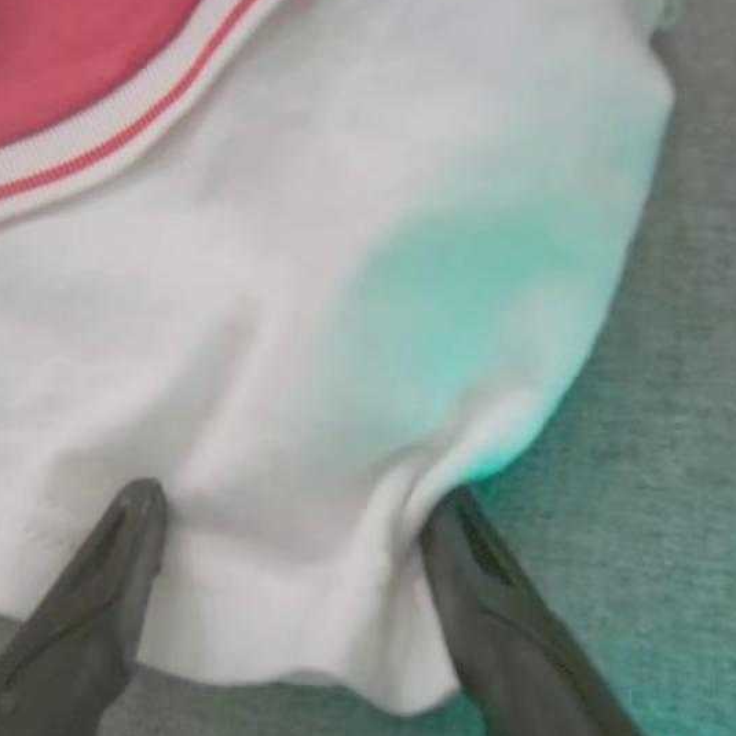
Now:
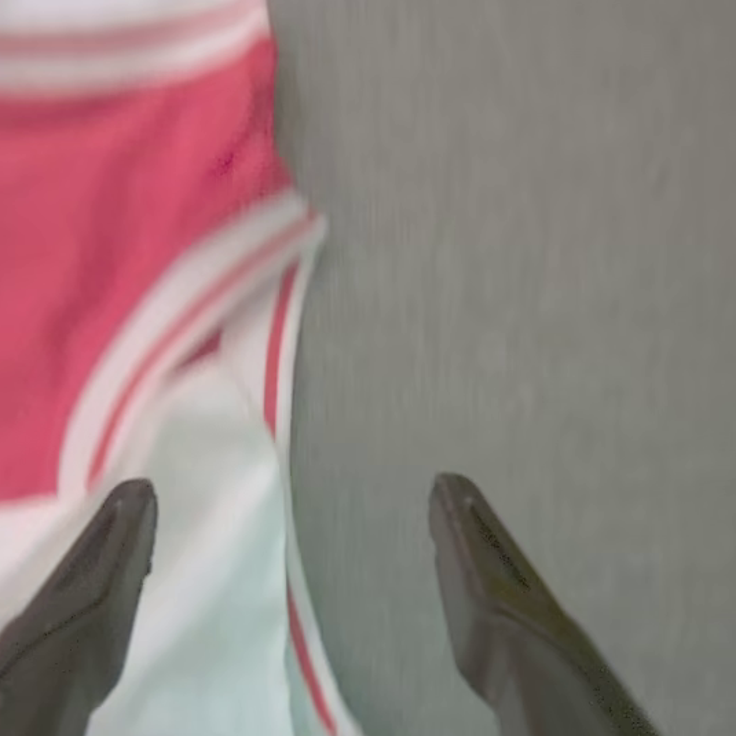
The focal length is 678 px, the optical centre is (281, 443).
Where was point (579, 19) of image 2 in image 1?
out of view
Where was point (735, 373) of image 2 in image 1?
out of view
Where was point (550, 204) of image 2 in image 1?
out of view
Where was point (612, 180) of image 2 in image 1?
out of view
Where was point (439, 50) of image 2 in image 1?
out of view
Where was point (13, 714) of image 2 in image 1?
on the gripper
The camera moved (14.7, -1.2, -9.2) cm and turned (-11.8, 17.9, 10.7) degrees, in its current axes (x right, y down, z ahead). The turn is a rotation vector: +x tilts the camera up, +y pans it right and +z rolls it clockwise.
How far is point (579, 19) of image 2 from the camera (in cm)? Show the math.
In image 1: out of view, so can't triangulate
Depth by eye ≈ 20.9 cm
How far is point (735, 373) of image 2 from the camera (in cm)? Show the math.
In image 1: out of view, so can't triangulate
Depth by eye ≈ 19.9 cm
